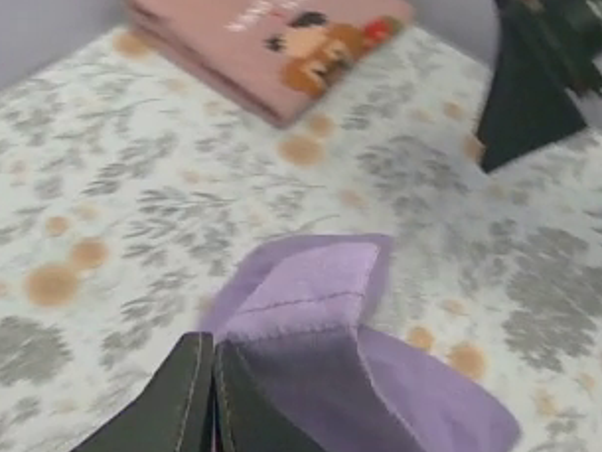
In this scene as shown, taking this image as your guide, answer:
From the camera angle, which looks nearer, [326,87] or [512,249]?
[512,249]

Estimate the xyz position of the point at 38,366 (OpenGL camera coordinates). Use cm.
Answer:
(-18.9, -10.1, -53.7)

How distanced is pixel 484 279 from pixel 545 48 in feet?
0.691

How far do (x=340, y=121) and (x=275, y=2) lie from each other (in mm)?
152

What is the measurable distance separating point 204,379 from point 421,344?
519mm

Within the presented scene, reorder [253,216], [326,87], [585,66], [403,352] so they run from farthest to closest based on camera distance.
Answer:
1. [326,87]
2. [253,216]
3. [403,352]
4. [585,66]

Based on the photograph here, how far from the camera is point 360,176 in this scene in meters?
0.715

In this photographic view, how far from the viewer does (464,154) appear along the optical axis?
76.1 centimetres

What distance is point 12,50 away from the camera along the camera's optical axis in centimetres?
69.9

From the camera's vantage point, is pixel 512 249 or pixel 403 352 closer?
pixel 403 352

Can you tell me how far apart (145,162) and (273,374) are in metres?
0.546

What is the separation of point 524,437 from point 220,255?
0.269 m

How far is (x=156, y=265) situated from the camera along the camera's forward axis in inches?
24.04

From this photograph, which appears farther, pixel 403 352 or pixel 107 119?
pixel 107 119

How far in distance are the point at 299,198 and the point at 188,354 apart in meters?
0.559

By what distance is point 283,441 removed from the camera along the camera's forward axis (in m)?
0.092

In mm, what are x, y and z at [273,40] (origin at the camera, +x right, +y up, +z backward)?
(-28, 180, -762)

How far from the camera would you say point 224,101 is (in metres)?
0.738

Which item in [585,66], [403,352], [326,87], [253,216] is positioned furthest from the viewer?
[326,87]

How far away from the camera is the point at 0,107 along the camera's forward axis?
679 millimetres

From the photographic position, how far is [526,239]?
27.93 inches

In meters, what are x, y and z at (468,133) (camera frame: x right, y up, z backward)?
(0.161, 0.090, -0.779)

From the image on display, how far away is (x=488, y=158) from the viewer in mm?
588
